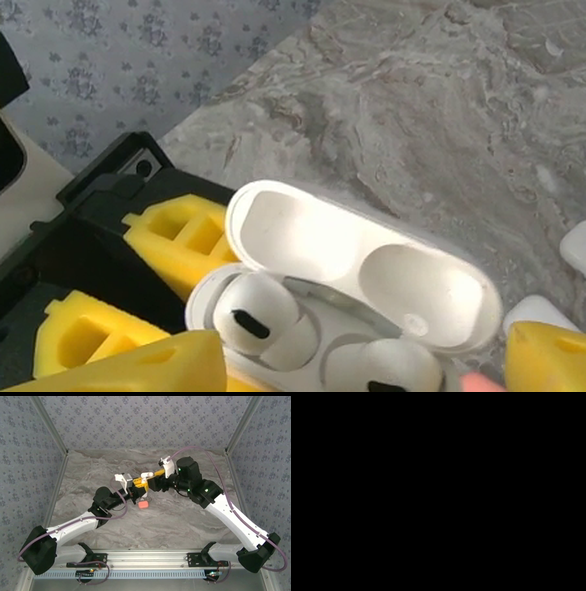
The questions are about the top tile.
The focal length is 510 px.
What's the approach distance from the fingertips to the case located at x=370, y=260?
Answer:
0.011 meters.
